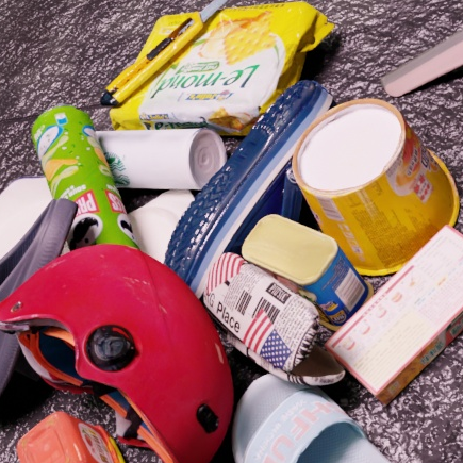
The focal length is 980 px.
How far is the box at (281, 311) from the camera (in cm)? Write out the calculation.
Edge pixels: (204, 277), (344, 376)
Actual span across the view ≈ 15.0 cm
Span in pixels = √((344 − 204)² + (376 − 277)²) = 171 px
Depth = focal length × actual span / span in pixels = 980 × 15.0 / 171 = 86.0 cm
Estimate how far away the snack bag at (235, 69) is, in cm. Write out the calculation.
Edge pixels: (111, 124), (333, 24)
Actual span across the view ≈ 27.4 cm
Span in pixels = √((333 − 111)² + (124 − 24)²) = 243 px
Depth = focal length × actual span / span in pixels = 980 × 27.4 / 243 = 110.5 cm
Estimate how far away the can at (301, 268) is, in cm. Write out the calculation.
Edge pixels: (256, 222), (359, 308)
Actual span across the view ≈ 12.2 cm
Span in pixels = √((359 − 256)² + (308 − 222)²) = 134 px
Depth = focal length × actual span / span in pixels = 980 × 12.2 / 134 = 89.2 cm
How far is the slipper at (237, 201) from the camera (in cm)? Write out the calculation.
Edge pixels: (328, 93), (179, 276)
Actual span across the view ≈ 23.2 cm
Span in pixels = √((328 − 179)² + (276 − 93)²) = 236 px
Depth = focal length × actual span / span in pixels = 980 × 23.2 / 236 = 96.3 cm
